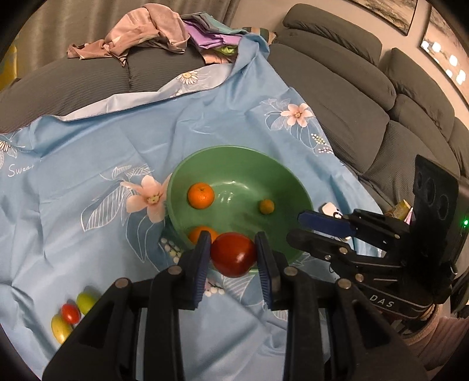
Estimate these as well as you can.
If the flowered blue cloth at x=83, y=179 were pushed to the right in the image, would it end up nearer the photo's centre?
a. yes
b. no
=> a.
Is less or more of the flowered blue cloth at x=83, y=179 found on the photo's left half than on its right half?
a. less
b. more
=> b.
